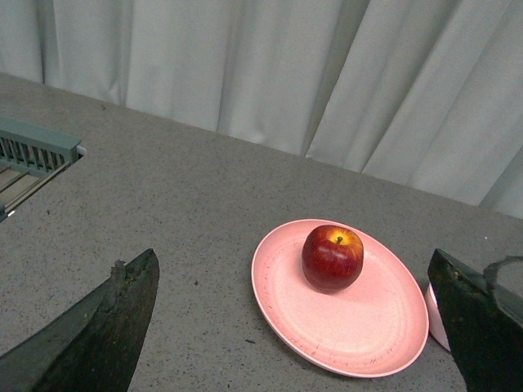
Please check if the apple's width goes beyond 1 in. Return JSON.
=> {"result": true}
Would you say the teal grille-like fixture or the plate is farther from the camera? Return JSON.
=> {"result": "teal grille-like fixture"}
